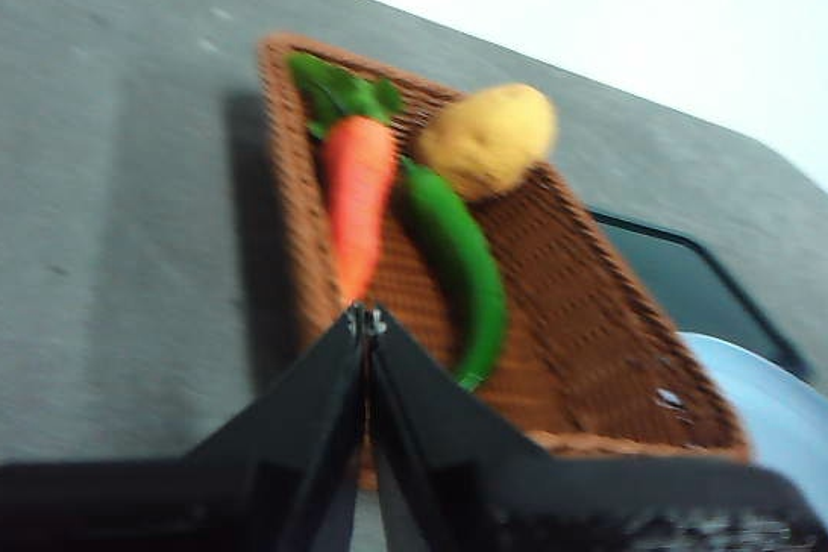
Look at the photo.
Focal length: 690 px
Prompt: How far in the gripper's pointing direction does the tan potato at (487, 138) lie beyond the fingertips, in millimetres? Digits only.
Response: 275

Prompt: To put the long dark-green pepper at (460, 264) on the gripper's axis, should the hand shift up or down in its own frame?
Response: down

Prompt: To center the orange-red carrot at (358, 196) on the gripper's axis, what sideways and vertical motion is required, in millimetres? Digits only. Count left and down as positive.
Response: 4, 54

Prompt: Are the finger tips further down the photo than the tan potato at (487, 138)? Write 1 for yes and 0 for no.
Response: 1

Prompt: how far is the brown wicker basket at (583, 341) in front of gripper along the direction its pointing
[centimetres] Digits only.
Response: 19

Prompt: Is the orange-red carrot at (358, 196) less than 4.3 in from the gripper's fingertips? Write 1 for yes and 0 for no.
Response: 0

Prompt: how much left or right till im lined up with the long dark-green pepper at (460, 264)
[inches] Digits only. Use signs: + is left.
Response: -2

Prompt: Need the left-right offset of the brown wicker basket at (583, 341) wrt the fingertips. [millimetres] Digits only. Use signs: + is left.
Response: -110

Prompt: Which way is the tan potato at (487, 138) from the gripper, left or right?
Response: right

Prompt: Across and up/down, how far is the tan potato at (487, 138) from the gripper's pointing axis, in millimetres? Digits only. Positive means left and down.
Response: -71, 42

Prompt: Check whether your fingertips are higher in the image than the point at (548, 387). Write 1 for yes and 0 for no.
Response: 1

